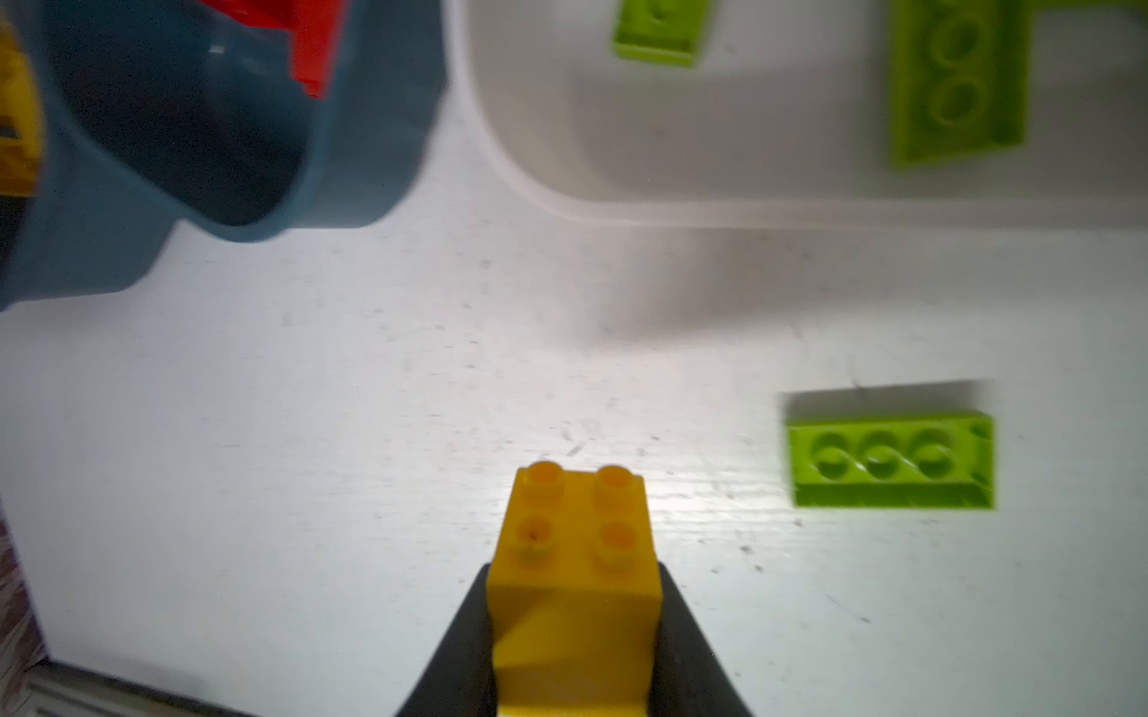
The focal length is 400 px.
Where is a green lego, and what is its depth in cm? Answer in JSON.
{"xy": [875, 461], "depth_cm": 15.1}
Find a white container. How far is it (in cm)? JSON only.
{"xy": [747, 140], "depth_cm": 15.2}
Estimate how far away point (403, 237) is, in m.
0.207
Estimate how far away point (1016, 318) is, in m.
0.139
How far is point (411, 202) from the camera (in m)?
0.203
